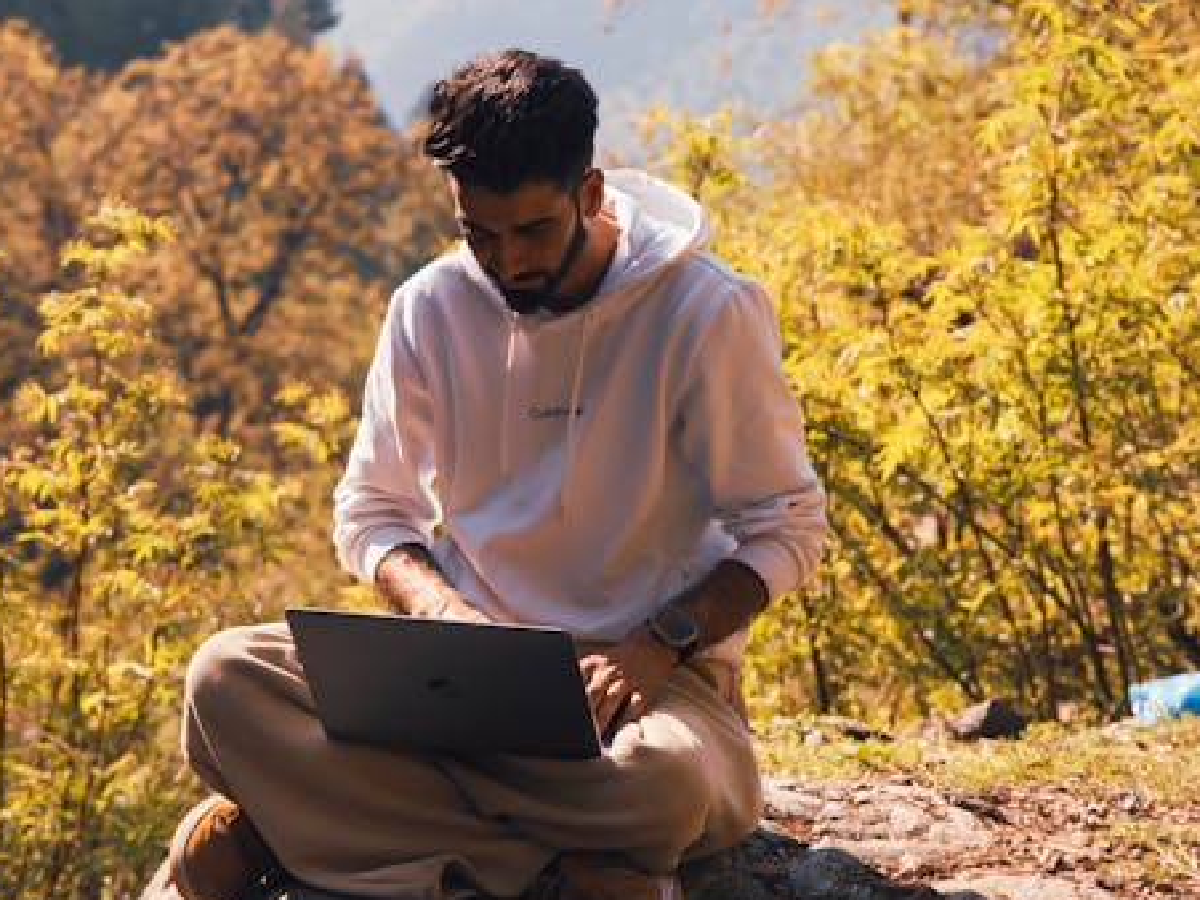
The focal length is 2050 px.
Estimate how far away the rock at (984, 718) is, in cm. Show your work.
Endpoints: (942, 727), (1026, 718)
Real size: about 24.2 cm
Size in the image = sqrt((1026 - 942)^2 + (727 - 718)^2) = 84 px
Depth = focal length * real size / size in the image = 2050 * 24.2 / 84 = 590.6 cm
